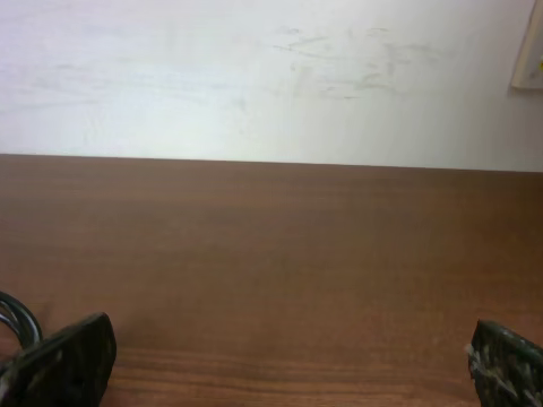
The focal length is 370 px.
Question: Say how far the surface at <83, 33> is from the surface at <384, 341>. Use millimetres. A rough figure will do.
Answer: 574 mm

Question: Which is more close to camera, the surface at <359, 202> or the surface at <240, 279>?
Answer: The surface at <240, 279>

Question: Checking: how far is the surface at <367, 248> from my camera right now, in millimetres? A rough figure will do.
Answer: 415 mm

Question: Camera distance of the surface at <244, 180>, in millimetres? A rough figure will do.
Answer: 567 mm

